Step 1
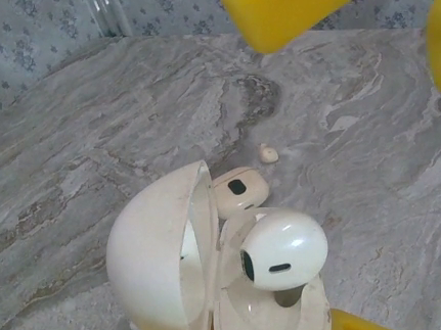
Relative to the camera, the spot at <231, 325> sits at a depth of 6.2cm.
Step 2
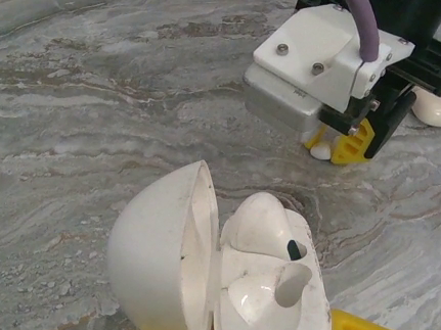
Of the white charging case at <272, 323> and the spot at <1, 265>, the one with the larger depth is the spot at <1, 265>.
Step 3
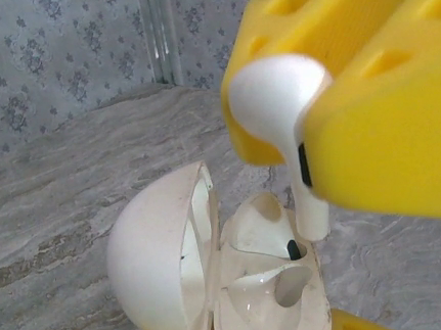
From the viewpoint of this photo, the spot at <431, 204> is 4.5cm away.
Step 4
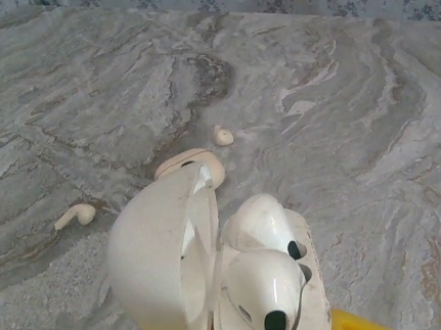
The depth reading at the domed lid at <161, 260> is 5.9cm.
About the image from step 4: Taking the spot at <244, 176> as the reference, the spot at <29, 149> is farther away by 6.4cm.
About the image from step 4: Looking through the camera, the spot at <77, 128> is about 42.6cm away.
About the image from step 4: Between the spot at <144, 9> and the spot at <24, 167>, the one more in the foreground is the spot at <24, 167>.
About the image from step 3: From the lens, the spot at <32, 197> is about 46.2cm away.
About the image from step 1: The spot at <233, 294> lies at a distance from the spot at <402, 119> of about 38.2cm.
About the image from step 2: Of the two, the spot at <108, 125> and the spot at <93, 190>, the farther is the spot at <108, 125>.
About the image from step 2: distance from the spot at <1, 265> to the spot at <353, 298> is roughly 18.9cm
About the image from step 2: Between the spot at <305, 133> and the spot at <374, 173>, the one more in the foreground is the spot at <305, 133>.
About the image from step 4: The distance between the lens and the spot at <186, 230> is 6.2cm.
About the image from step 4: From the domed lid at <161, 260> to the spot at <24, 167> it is 37.1cm.
